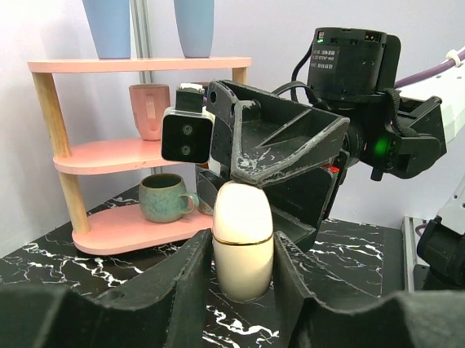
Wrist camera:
**Question:** So how far away from us is the cream egg-shaped charging case at [241, 216] in this picture? Reply in plain English.
**Answer:** Depth: 11.4 centimetres.

**Question:** Need the left-right offset of the cream egg-shaped charging case at [241, 216] wrt the fingertips. Reply in plain English.
**Answer:** Should be 0.1 centimetres right.

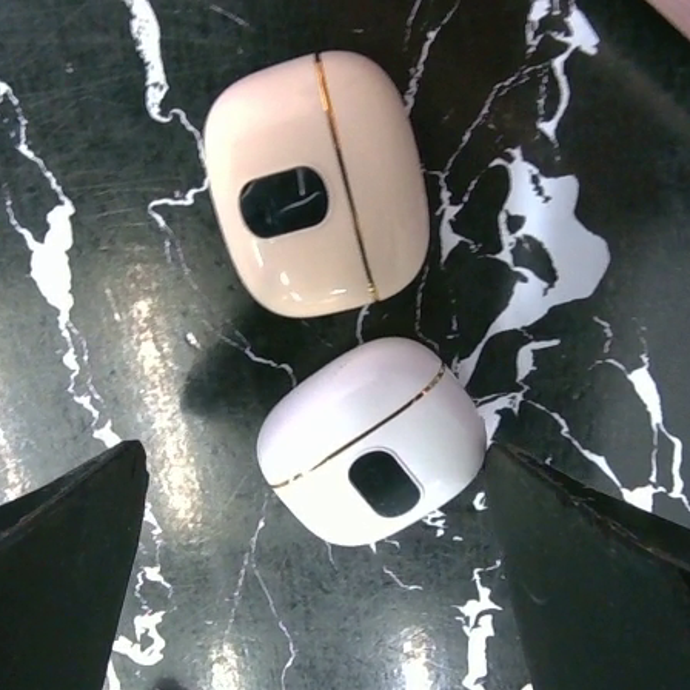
**Question:** So how far away from us is the white charging case at [313, 162] in this picture? Reply in plain English.
**Answer:** Depth: 12.1 centimetres.

**Question:** Need the left-right offset of the white charging case at [313, 162] wrt the fingertips. Reply in plain English.
**Answer:** Should be 0.1 centimetres right.

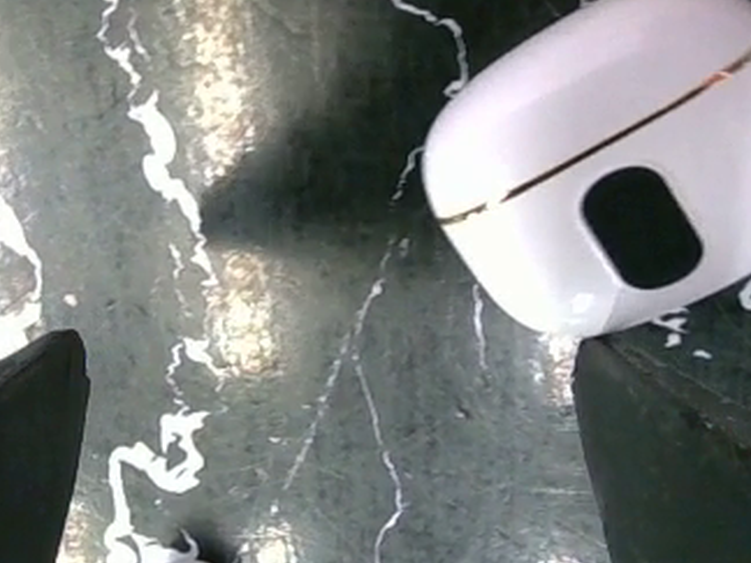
**Question:** So how far away from us is the white charging case at [636, 161] in this picture? Reply in plain English.
**Answer:** Depth: 12.3 centimetres.

**Question:** Need the left-right offset of the white charging case at [636, 161] wrt the fingertips. Reply in plain English.
**Answer:** Should be 4.3 centimetres right.

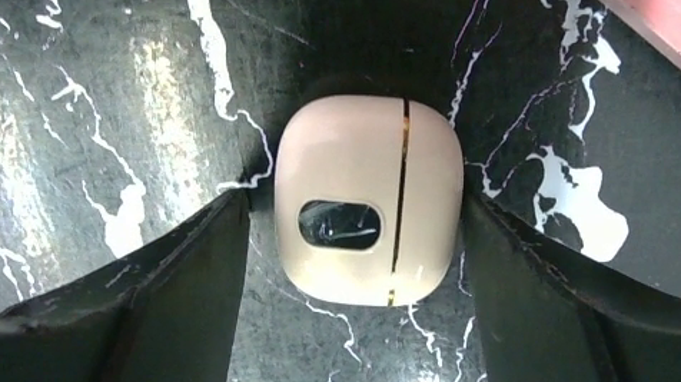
**Question:** So how far away from us is the cream charging case at [369, 166] in this picture? Reply in plain English.
**Answer:** Depth: 12.3 centimetres.

**Question:** Need the left-right offset of the cream charging case at [369, 166] wrt the fingertips. Reply in plain English.
**Answer:** Should be 0.4 centimetres right.

